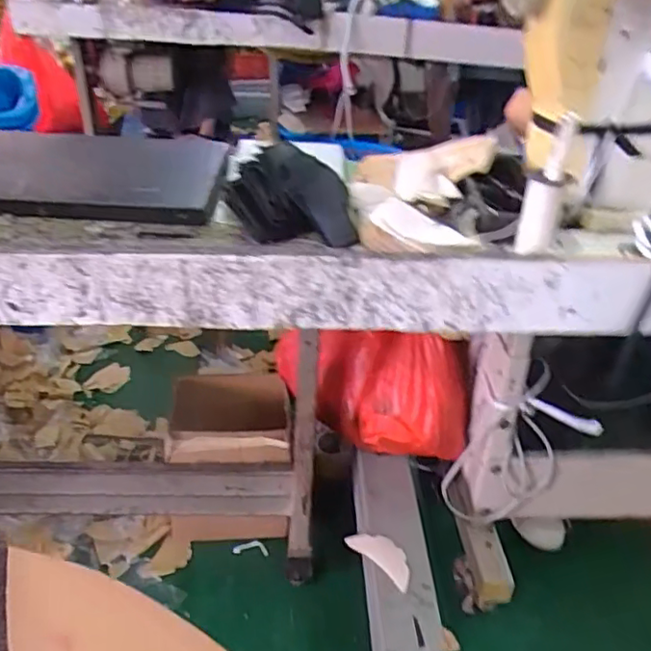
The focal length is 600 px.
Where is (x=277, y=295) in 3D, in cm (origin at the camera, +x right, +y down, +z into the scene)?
(-5.9, -3.7, 74.7)

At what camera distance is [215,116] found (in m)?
2.36

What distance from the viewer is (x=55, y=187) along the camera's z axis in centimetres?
105.5

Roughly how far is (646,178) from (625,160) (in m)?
0.14

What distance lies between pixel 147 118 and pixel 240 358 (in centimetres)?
112.5

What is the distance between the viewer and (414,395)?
3.829ft

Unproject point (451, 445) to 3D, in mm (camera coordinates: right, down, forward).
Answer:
(252, 241, 1178)

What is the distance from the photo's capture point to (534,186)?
777 mm

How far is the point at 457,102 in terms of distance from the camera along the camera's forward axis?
269.2 cm

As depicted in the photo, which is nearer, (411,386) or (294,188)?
(294,188)

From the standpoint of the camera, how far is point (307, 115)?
2.41 m

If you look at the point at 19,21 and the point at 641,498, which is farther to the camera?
the point at 19,21

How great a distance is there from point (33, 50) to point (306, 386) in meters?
2.03

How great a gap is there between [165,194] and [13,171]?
1.092ft

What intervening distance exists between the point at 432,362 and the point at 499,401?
160mm

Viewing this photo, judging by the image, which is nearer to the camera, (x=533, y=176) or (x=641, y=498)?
(x=533, y=176)

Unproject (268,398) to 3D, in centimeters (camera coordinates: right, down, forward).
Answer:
(-12.9, 16.6, 134.4)

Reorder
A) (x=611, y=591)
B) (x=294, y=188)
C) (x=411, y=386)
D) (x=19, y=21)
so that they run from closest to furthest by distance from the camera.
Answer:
(x=294, y=188) < (x=411, y=386) < (x=611, y=591) < (x=19, y=21)

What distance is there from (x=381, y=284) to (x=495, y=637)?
0.86 metres

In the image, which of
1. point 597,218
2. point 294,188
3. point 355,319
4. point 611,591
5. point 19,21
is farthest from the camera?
point 19,21

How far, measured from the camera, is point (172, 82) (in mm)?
2110

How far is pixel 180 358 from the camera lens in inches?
73.73

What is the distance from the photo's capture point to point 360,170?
120.9 centimetres
